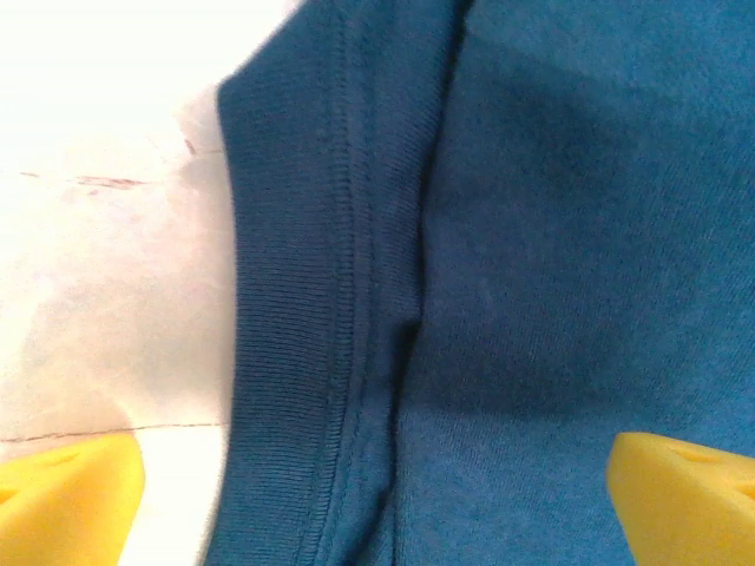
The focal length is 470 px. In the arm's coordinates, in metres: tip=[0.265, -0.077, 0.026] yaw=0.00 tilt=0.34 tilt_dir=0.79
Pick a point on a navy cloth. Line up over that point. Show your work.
Navy cloth: at (493, 195)
Where the gripper would land: (367, 443)
Error right in the image ≈ 0.026 m
Error up in the image ≈ 0.052 m
Image right, in the arm's axes = (cos(yaw), sin(yaw)) = (cos(0.00), sin(0.00)) = (1.000, 0.000)
Image up, in the arm's axes = (-sin(yaw), cos(yaw)) = (0.000, 1.000)
Move = error right × image right + error up × image up = 0.026 × (1.000, 0.000) + 0.052 × (0.000, 1.000) = (0.026, 0.052) m
Target = tip + move = (0.265, -0.077) + (0.026, 0.052) = (0.291, -0.025) m
Distance to move = √(0.026² + 0.052²) = 0.058 m
Already lined up (within 0.02 m)? 0.058 ≥ 0.02, so no
